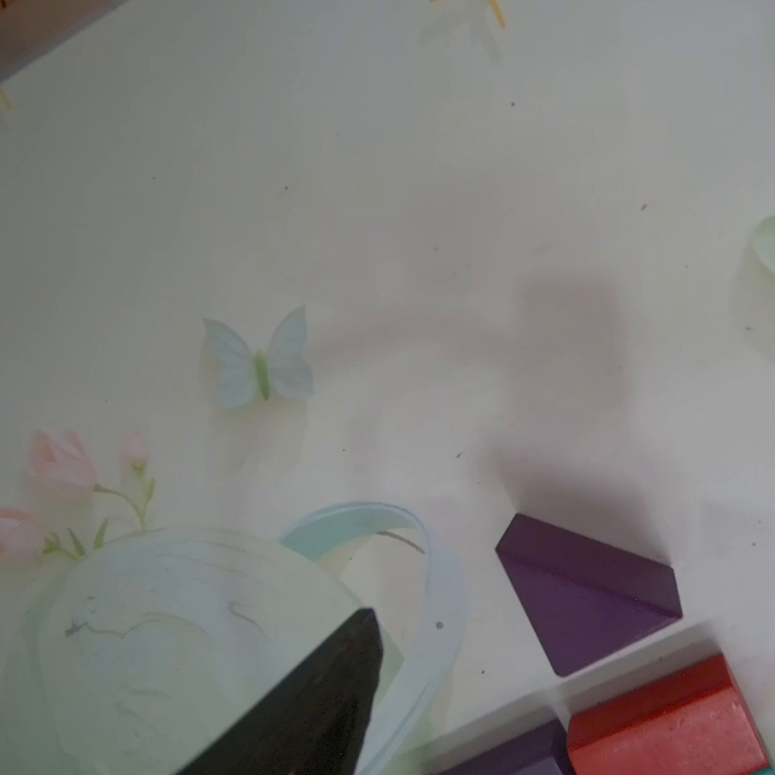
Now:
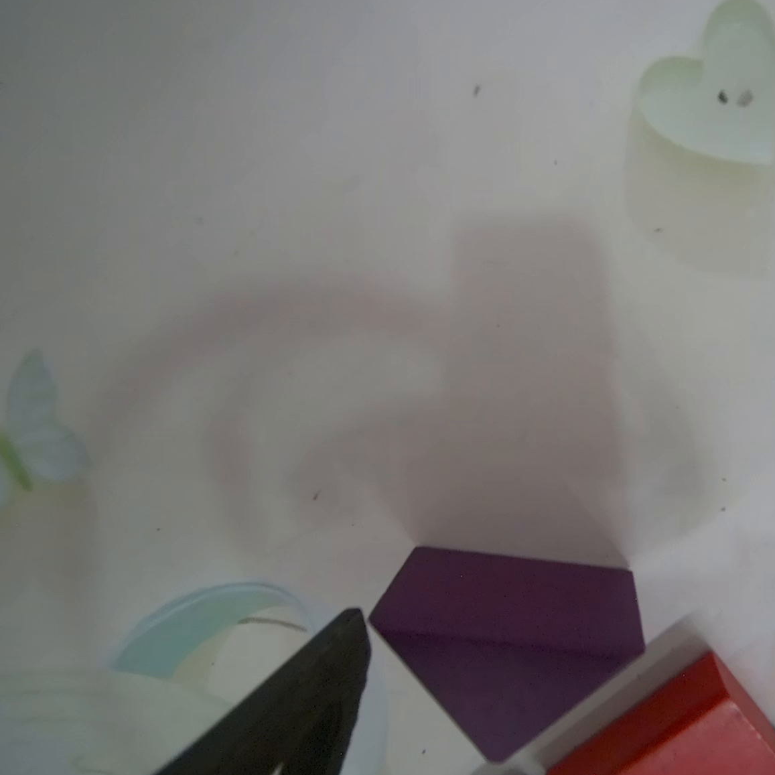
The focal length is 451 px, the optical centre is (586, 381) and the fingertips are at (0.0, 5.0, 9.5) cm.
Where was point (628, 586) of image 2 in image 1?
[671, 577]
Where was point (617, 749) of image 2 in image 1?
[634, 708]
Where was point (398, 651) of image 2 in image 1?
[507, 571]
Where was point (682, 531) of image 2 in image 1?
[719, 552]
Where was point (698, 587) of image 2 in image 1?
[723, 598]
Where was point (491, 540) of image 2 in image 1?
[571, 521]
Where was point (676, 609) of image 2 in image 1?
[702, 612]
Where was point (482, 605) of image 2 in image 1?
[569, 562]
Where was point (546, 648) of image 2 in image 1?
[617, 599]
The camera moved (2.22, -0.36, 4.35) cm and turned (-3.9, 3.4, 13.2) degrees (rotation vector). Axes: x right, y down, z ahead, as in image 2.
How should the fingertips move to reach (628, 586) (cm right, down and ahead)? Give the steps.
Match in image 1: (671, 577)
Lens distortion: small
With the camera's turn undone = (671, 577) rotated by (3.9, -3.4, -13.2) degrees = (679, 519)
Parallax in y = 519 - 586 = -67 px
Pixels from centre = 519 - 381 = 138 px
Depth = (focal length · move down - pixels from centre · move ahead) / parallax = (451 · (-0.36) - 138 · 4.35) / (-67) = (-162.36 - 600.3) / (-67) = -762.66 / (-67) = 11.4 cm
Right of the camera ≈ 1.1 cm
Down from the camera ≈ 4.9 cm
Offset = (right, down, depth) - fingertips = (1.1, 4.9, 11.4) - (0.0, 5.0, 9.5) = (1.1, -0.1, 1.9) cm
Between the fingers? no
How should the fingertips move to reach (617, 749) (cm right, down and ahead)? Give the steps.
Match in image 1: (634, 708)
Lens distortion: small
With the camera's turn undone = (634, 708) rotated by (3.9, -3.4, -13.2) degrees = (672, 646)
Parallax in y = 646 - 749 = -103 px
Pixels from centre = 646 - 381 = 265 px
Depth = (focal length · move down - pixels from centre · move ahead) / parallax = (451 · (-0.36) - 265 · 4.35) / (-103) = (-162.36 - 1152.75) / (-103) = -1315.11 / (-103) = 12.8 cm
Right of the camera ≈ 0.9 cm
Down from the camera ≈ 9.8 cm
Offset = (right, down, depth) - fingertips = (0.9, 9.8, 12.8) - (0.0, 5.0, 9.5) = (0.9, 4.8, 3.3) cm
Between the fingers? no
